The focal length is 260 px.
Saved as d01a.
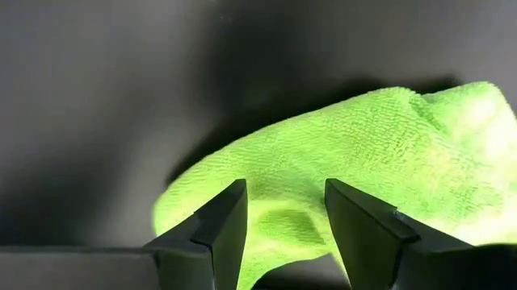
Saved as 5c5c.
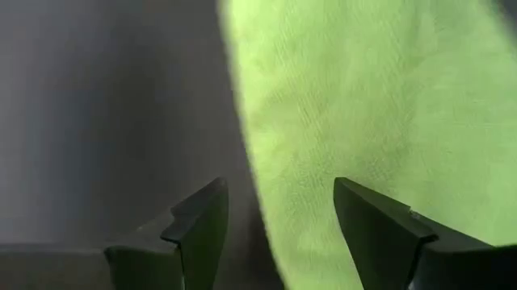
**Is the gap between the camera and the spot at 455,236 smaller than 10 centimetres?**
Yes

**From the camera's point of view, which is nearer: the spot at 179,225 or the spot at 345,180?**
The spot at 179,225

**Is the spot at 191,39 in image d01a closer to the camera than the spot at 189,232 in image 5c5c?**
No

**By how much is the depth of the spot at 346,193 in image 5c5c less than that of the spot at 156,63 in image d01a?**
3.2 centimetres

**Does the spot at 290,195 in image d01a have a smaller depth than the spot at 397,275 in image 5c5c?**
No

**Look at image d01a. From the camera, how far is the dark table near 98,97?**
Approximately 12.9 centimetres

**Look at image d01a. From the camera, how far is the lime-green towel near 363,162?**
Approximately 11.9 centimetres

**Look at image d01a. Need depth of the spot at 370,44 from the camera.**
Approximately 13.7 centimetres

